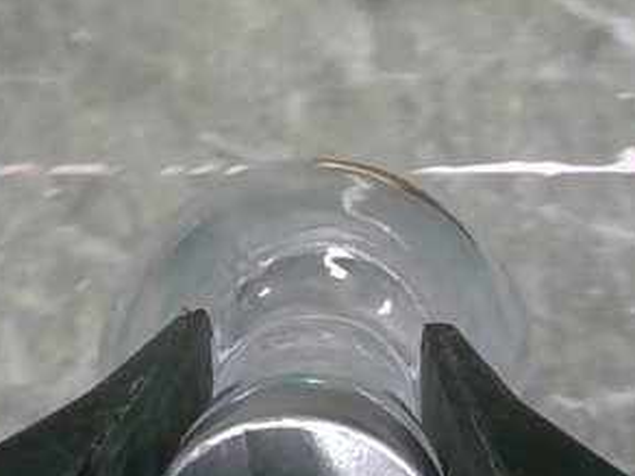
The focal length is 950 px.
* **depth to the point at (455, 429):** 9.8 cm
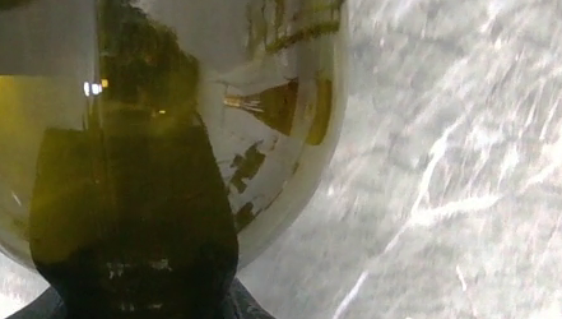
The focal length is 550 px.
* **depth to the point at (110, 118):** 8.3 cm
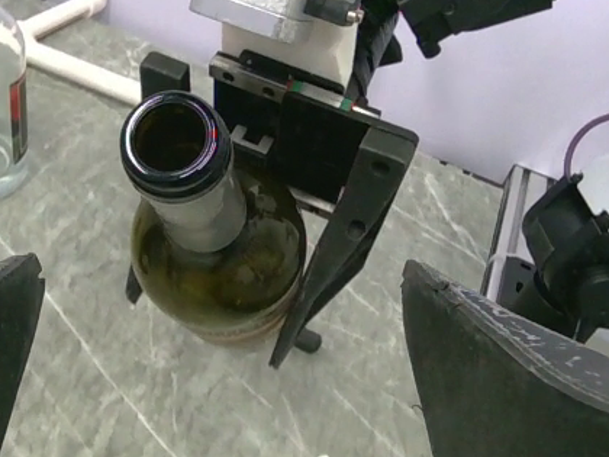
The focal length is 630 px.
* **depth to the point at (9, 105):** 47.6 cm
